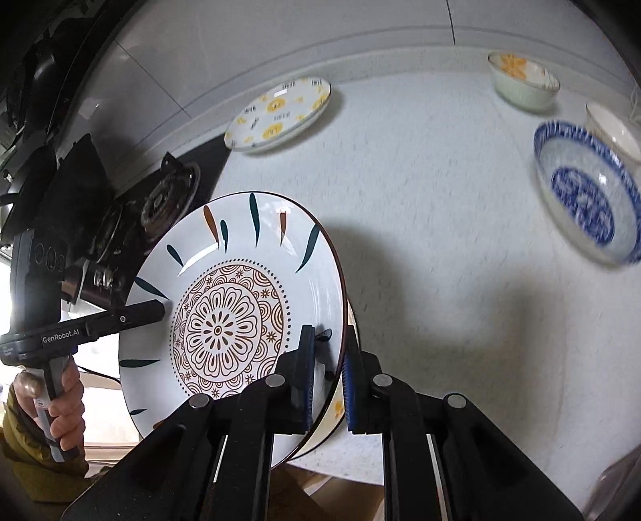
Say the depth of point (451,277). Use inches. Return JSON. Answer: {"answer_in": 7.0}
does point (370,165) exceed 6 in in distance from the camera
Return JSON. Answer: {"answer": true}
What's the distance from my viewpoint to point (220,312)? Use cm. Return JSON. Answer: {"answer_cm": 16.2}
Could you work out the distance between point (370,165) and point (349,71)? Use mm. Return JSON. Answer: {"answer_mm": 248}
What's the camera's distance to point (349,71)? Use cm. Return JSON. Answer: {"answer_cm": 32.7}
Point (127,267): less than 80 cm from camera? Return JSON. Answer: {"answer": true}
